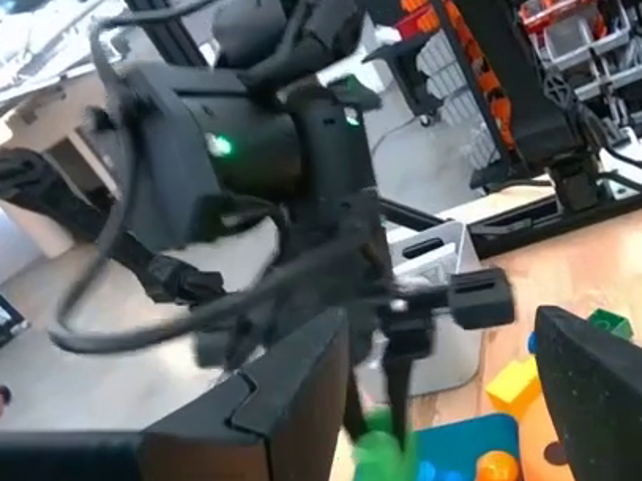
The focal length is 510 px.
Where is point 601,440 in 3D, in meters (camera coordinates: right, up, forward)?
(0.043, -0.031, 0.072)

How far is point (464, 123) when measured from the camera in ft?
8.791

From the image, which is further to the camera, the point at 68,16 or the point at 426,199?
the point at 68,16

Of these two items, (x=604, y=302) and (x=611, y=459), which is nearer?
(x=611, y=459)

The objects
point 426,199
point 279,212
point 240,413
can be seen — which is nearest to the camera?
point 240,413

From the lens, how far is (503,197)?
0.740 metres

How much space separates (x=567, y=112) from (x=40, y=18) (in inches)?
196.77

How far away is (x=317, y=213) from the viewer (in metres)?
0.263

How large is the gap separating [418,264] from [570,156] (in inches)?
8.44

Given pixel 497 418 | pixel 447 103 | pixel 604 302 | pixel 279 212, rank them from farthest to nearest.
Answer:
pixel 447 103
pixel 604 302
pixel 497 418
pixel 279 212

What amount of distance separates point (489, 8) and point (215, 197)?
38.2 cm

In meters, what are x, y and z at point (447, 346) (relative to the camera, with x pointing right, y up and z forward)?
(0.123, -0.103, 0.483)

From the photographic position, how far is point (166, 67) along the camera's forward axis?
229 mm

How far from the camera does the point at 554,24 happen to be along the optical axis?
1.878 m

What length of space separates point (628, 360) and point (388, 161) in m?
4.272

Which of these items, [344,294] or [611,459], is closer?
[611,459]

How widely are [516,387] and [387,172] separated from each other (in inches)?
145.10

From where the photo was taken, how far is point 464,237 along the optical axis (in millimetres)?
542

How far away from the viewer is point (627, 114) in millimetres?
1879

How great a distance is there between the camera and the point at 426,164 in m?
3.621

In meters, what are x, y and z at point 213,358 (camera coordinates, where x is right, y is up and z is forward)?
(-0.058, -0.066, 0.293)

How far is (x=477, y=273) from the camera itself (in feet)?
0.871

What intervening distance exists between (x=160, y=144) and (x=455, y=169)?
318.1 centimetres
